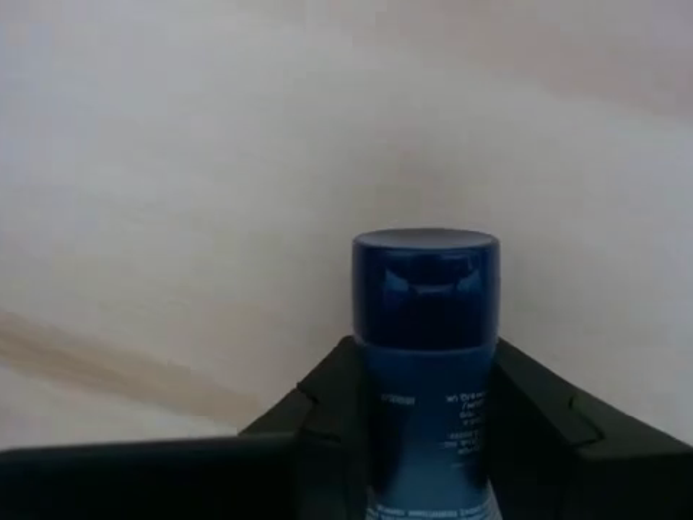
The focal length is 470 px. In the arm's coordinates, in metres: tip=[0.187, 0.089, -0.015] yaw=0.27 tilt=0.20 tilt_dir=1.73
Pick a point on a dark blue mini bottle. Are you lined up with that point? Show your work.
Dark blue mini bottle: at (428, 312)
Where the gripper would land: (422, 346)
Offset right in the picture ~ -0.002 m
Offset up in the picture ~ 0.015 m
Picture right, in the arm's axes = (cos(yaw), sin(yaw)) = (cos(0.27), sin(0.27)) = (0.964, 0.267)
Picture up, in the arm's axes = (-sin(yaw), cos(yaw)) = (-0.267, 0.964)
Move = offset right * picture right + offset up * picture up = -0.002 * (0.964, 0.267) + 0.015 * (-0.267, 0.964) = (-0.006, 0.014) m
New position = tip + move = (0.187, 0.089) + (-0.006, 0.014) = (0.181, 0.103) m
Length of the move = sqrt((-0.006)**2 + 0.014**2) = 0.015 m
Lined up (within 0.02 m)? 0.015 < 0.02, so yes
